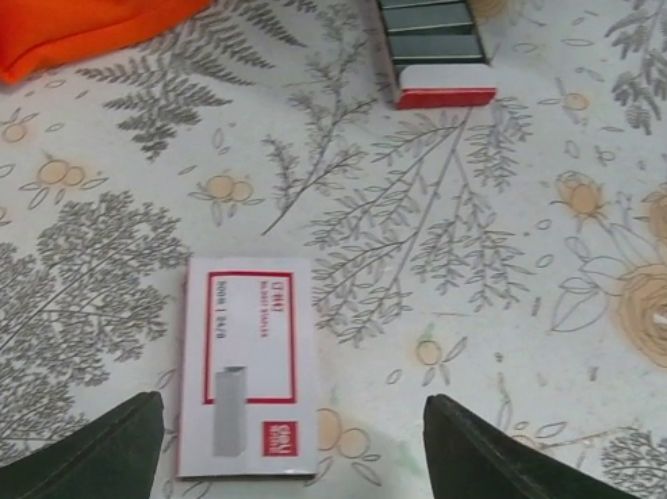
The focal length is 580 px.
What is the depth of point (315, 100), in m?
0.227
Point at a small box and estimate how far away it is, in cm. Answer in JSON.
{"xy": [246, 436], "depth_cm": 16.4}
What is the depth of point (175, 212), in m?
0.203
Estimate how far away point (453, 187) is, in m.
0.215
